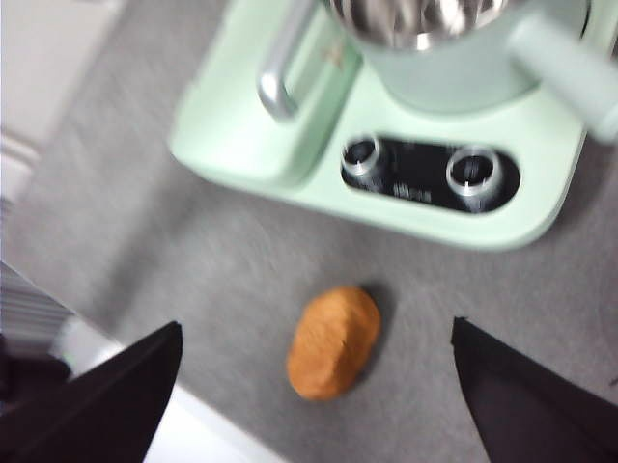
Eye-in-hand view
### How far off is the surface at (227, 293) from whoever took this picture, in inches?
Approximately 17.5 in.

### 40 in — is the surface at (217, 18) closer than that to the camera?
Yes.

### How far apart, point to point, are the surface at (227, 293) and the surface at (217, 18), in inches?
Approximately 16.0 in.

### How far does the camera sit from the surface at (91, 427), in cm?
Approximately 8.2 cm.

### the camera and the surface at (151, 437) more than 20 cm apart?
No.

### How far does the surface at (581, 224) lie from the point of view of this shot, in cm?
Approximately 30.4 cm.

